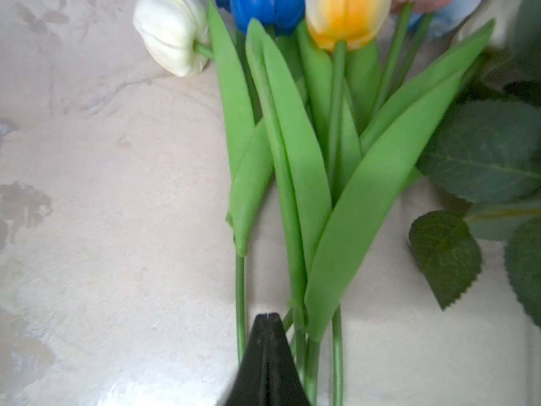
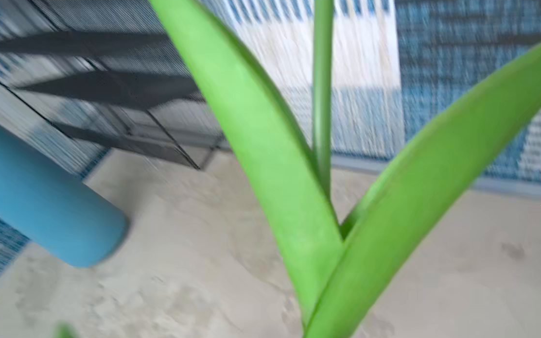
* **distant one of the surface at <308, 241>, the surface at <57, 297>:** surface at <57, 297>
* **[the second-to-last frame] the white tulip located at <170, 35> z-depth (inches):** 4.5
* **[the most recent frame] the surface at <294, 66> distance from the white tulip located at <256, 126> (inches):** 15.1
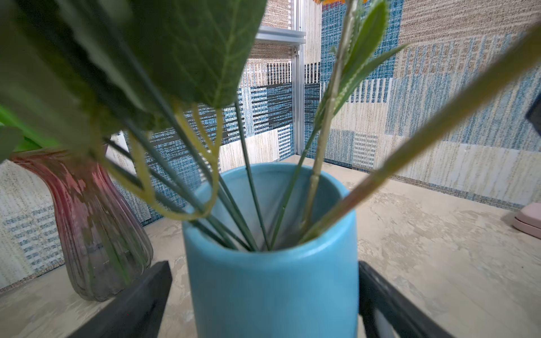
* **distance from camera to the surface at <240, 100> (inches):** 22.8
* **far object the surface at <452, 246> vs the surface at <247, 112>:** surface at <247, 112>
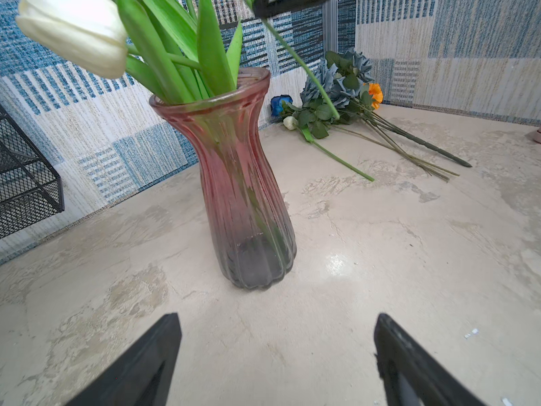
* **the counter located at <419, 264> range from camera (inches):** 10.7
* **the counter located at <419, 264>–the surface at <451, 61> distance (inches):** 21.0
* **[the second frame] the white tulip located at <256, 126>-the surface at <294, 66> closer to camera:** white tulip located at <256, 126>
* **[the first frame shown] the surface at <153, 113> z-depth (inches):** 5.5
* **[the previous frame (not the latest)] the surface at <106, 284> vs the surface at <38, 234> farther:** surface at <38, 234>
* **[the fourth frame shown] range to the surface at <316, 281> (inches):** 11.0
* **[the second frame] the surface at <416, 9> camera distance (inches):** 12.2
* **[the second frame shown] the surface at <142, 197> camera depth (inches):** 24.0
